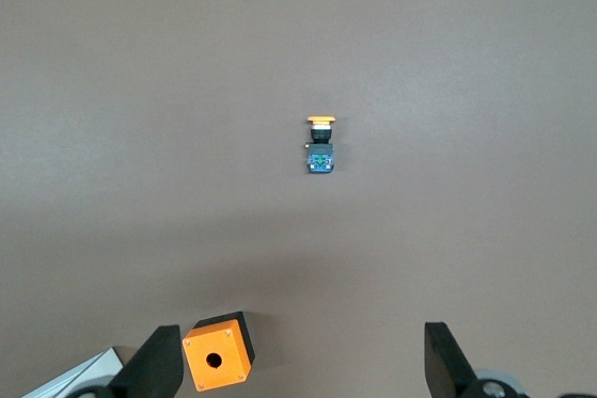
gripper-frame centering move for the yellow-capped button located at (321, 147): Right: 0.3 centimeters, then up: 5.8 centimeters
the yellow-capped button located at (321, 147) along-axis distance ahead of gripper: 41.5 centimeters
